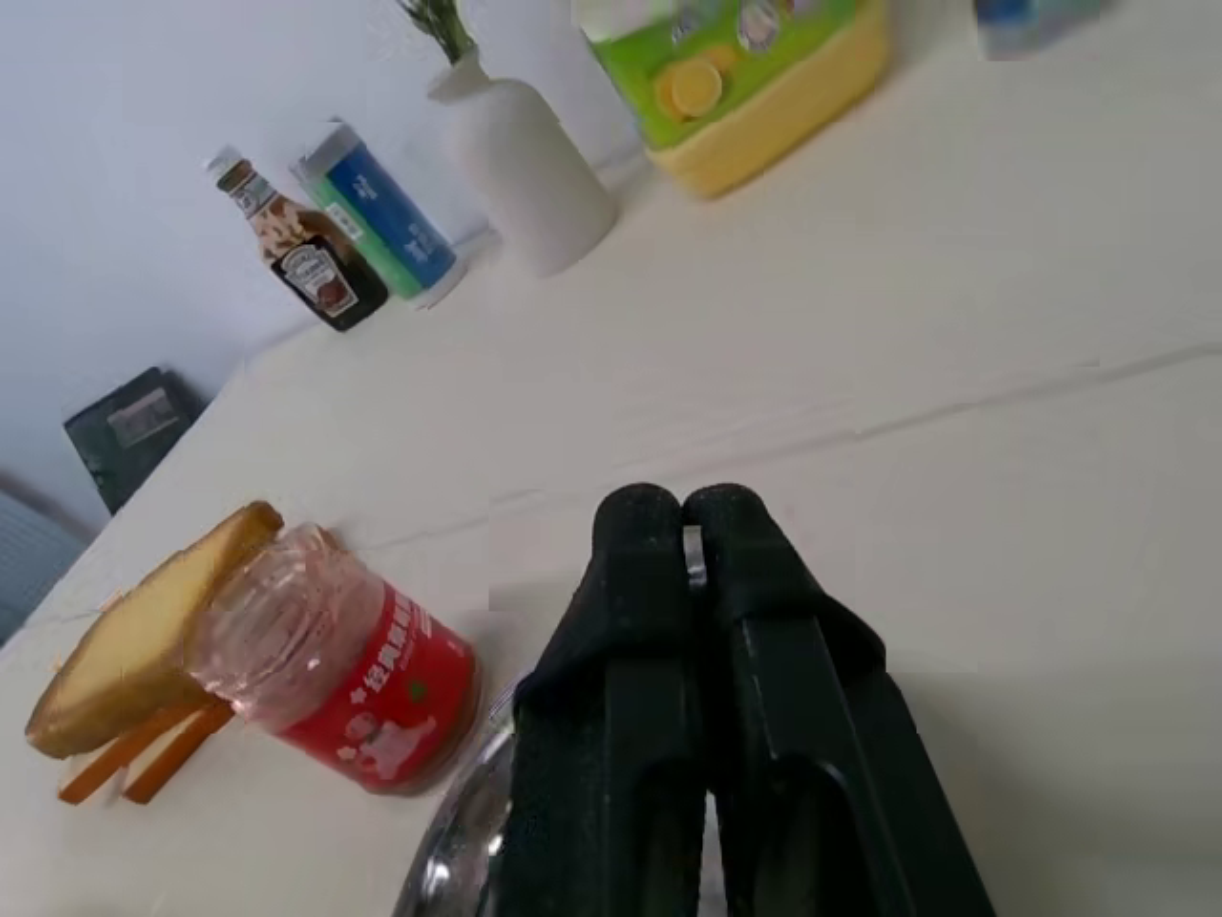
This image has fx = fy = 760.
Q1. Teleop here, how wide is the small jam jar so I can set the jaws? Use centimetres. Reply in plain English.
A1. 5.6 cm, roughly.

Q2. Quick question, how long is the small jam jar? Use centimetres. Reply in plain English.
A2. Around 9.4 cm, longest side.

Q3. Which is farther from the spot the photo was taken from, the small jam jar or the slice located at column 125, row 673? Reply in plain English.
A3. I'd go with the slice.

